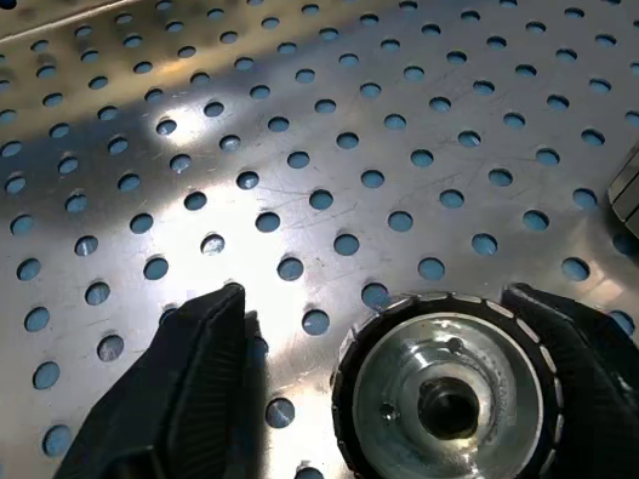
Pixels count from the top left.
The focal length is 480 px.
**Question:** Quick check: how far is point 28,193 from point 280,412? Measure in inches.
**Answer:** I get 3.7 inches.

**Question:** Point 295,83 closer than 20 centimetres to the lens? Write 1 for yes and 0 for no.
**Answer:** 1

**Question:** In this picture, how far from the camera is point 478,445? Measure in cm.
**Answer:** I'd estimate 7.6 centimetres.

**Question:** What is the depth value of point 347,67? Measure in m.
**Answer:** It's roughly 0.149 metres from the lens.

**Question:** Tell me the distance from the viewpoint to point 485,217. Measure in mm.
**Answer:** Close to 118 millimetres.

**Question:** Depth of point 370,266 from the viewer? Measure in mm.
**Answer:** It's about 113 millimetres away.

